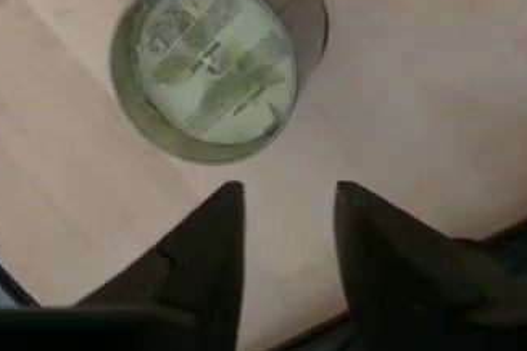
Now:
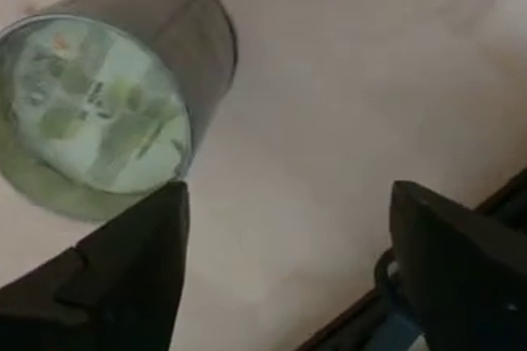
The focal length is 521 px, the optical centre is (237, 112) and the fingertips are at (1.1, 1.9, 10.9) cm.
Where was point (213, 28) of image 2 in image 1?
[316, 15]
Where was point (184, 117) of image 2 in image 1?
[287, 84]
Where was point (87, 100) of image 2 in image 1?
[202, 55]
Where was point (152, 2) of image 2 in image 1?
out of view
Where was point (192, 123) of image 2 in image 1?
[292, 91]
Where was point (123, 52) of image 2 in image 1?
[246, 19]
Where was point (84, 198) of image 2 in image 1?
[179, 141]
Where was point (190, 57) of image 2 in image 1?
[301, 35]
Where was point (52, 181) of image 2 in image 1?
[155, 119]
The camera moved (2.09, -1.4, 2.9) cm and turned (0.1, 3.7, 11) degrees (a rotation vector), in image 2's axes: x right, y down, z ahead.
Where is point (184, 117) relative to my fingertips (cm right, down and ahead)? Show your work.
In image 1: (287, 84)
Lens distortion: small
Without the rotation = (287, 84) rotated by (-0.1, -3.7, -11) degrees = (247, 79)
Disparity in x = 247 − 184 = 63 px
Pixels from centre = 247 − 237 = 10 px
Depth = (focal length × move right − pixels from centre × move ahead) ÷ disparity = (521 × 2.09 − 10 × 2.9) ÷ 63 = (1088.89 − 29) ÷ 63 = 1059.89 ÷ 63 = 16.8 cm
Right of the camera = (x − centre x) × depth ÷ focal length = (184 − 237) × 16.8 ÷ 521 = -1.7 cm
Down from the camera = (y − centre y) × depth ÷ focal length = (117 − 112) × 16.8 ÷ 521 = 0.2 cm
From the fingertips = (right, down, depth) − fingertips = (-1.7, 0.2, 16.8) − (1.1, 1.9, 10.9) = (-2.8, -1.7, 5.9) cm
Is that point where the fingertips would close? no
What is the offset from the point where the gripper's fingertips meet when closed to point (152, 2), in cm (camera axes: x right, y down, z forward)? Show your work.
In image 1: out of view, so can't triangulate
Depth ≈ 18.4 cm
Right of the camera = (x − centre x) × depth ÷ focal length = (152 − 237) × 18.4 ÷ 521 = -3.0 cm
Down from the camera = (y − centre y) × depth ÷ focal length = (2 − 112) × 18.4 ÷ 521 = -3.9 cm
From the fingertips = (right, down, depth) − fingertips = (-3.0, -3.9, 18.4) − (1.1, 1.9, 10.9) = (-4.1, -5.8, 7.5) cm
Is that point where the fingertips would close? no
